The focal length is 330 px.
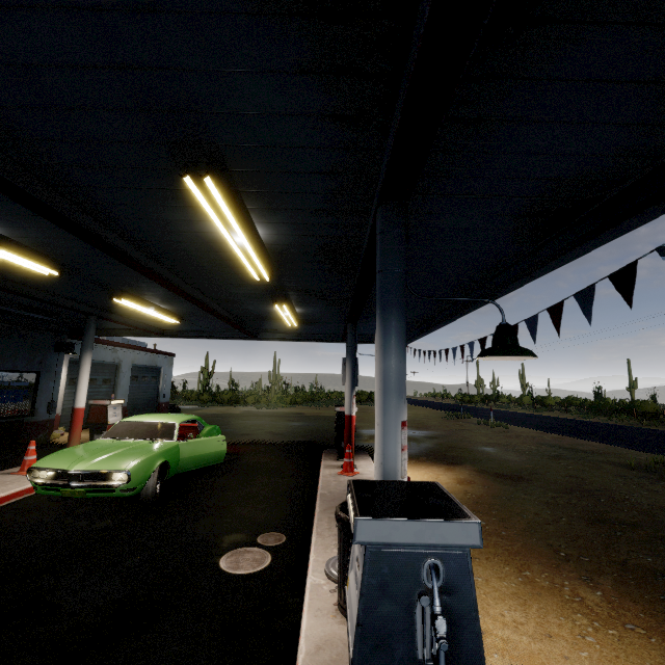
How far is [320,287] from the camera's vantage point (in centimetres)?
668

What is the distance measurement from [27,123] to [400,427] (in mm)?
3795

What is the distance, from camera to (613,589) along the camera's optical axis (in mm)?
3918

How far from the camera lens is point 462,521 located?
1.67 m

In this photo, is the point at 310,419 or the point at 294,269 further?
the point at 310,419

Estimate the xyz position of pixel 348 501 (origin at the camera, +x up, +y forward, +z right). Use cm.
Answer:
(-112, 220, 11)

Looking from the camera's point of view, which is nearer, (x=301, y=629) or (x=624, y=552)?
(x=301, y=629)

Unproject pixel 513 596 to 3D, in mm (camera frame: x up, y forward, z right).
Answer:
(-3069, 3859, 2105)

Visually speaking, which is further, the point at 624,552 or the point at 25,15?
the point at 624,552

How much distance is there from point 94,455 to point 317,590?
500 centimetres

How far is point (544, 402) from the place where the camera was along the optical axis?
4553 centimetres

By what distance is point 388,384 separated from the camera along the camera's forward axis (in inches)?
113

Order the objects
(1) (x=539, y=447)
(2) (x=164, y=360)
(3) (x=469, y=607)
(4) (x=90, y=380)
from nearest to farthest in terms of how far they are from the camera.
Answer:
1. (3) (x=469, y=607)
2. (1) (x=539, y=447)
3. (4) (x=90, y=380)
4. (2) (x=164, y=360)

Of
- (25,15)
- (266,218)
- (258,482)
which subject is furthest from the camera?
(258,482)

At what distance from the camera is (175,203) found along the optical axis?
3.65m

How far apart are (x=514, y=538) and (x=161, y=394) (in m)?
22.5

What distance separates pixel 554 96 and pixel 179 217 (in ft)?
12.3

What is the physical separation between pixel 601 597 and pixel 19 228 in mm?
8417

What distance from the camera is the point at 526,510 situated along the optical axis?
6359 millimetres

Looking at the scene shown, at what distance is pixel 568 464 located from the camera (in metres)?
9.88

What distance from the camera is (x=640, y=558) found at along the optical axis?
4562 millimetres

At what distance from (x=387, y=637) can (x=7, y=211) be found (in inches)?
218

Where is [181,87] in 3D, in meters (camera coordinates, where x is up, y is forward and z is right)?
(1.62, 2.20, -1.00)
